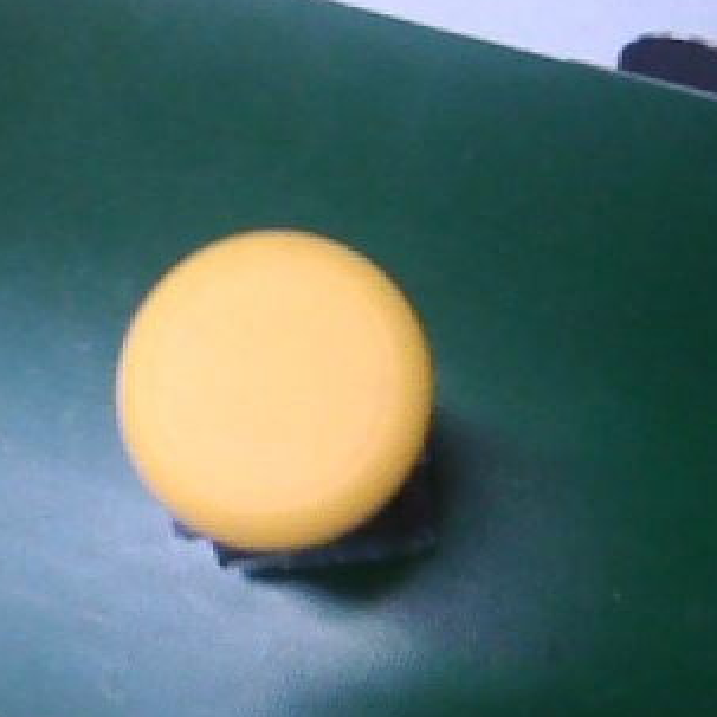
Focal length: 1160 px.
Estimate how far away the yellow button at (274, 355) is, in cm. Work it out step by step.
True span ~ 4.0 cm
Edge pixels: (274, 230), (274, 550)
Span in pixels = 550 - 230 = 320 px
Distance from the camera = focal length * true span / span in pixels = 1160 * 4.0 / 320 = 14.5 cm
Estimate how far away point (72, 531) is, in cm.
21.0
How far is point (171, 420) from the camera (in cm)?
13.9
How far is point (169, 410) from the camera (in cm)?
13.9
